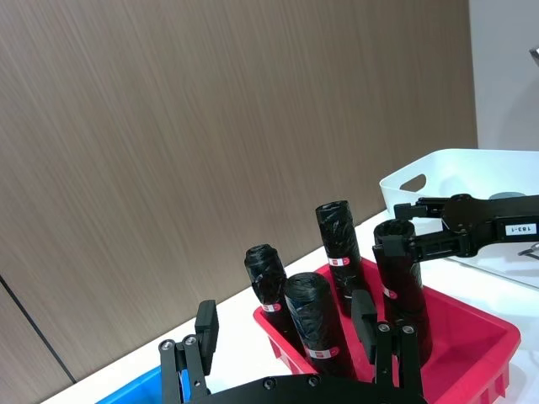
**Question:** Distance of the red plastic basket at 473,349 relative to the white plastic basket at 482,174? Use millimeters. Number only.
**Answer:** 380

